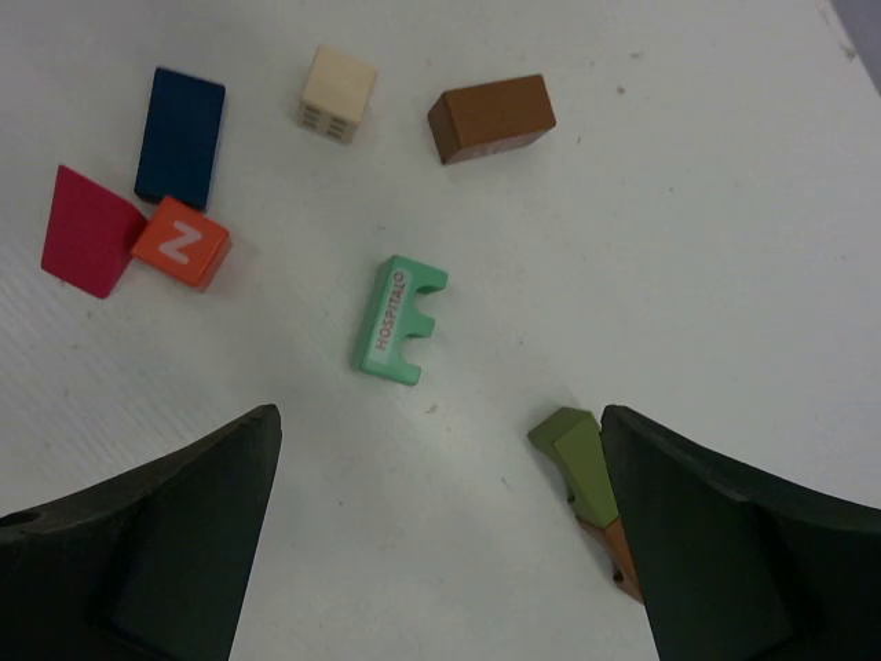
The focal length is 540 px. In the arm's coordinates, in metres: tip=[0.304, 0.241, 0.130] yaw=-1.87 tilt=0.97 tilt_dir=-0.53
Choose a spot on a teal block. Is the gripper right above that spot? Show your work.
Teal block: at (399, 318)
Going straight down, the gripper lands at: (364, 386)
Offset right in the picture ≈ 0.012 m
Offset up in the picture ≈ 0.033 m
Picture right, in the arm's axes = (cos(yaw), sin(yaw)) = (cos(-1.87), sin(-1.87)) = (-0.295, -0.956)
Picture up, in the arm's axes = (-sin(yaw), cos(yaw)) = (0.956, -0.295)
Move = offset right × picture right + offset up × picture up = 0.012 × (-0.295, -0.956) + 0.033 × (0.956, -0.295) = (0.028, -0.021) m
Goal = tip + move = (0.304, 0.241) + (0.028, -0.021) = (0.332, 0.220) m
Distance to move = √(0.028² + (-0.021)²) = 0.035 m
Lined up (within 0.02 m)? 0.035 ≥ 0.02, so no
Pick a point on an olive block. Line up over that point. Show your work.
Olive block: at (585, 462)
Going straight down, the gripper lands at: (364, 386)
Offset right in the picture ≈ 0.114 m
Offset up in the picture ≈ -0.041 m
Picture right, in the arm's axes = (cos(yaw), sin(yaw)) = (cos(-1.87), sin(-1.87)) = (-0.295, -0.956)
Picture up, in the arm's axes = (-sin(yaw), cos(yaw)) = (0.956, -0.295)
Move = offset right × picture right + offset up × picture up = 0.114 × (-0.295, -0.956) + (-0.041) × (0.956, -0.295) = (-0.073, -0.097) m
Goal = tip + move = (0.304, 0.241) + (-0.073, -0.097) = (0.231, 0.144) m
Distance to move = √((-0.073)² + (-0.097)²) = 0.121 m
Lined up before the move (within 0.02 m)? 0.121 ≥ 0.02, so no
